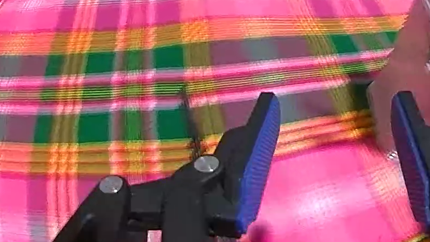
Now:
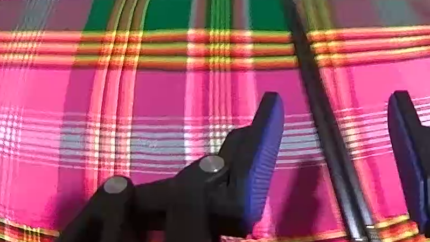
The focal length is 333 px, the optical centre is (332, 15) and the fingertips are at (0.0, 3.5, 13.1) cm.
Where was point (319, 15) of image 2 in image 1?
[213, 122]
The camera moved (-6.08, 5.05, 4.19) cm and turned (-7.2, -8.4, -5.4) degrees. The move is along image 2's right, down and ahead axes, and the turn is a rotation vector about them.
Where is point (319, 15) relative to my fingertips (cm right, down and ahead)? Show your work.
Same point in image 1: (213, 122)
Lens distortion: too large to triangulate
Depth by eye ≈ 24.8 cm
Right of the camera = (x - centre x) · depth / focal length = (319 - 332) · 24.8 / 333 = -1.0 cm
Down from the camera = (y - centre y) · depth / focal length = (15 - 15) · 24.8 / 333 = 0.0 cm
From the fingertips = (right, down, depth) - fingertips = (-1.0, 0.0, 24.8) - (0.0, 3.5, 13.1) = (-1.0, -3.5, 11.7) cm
Between the fingers? no
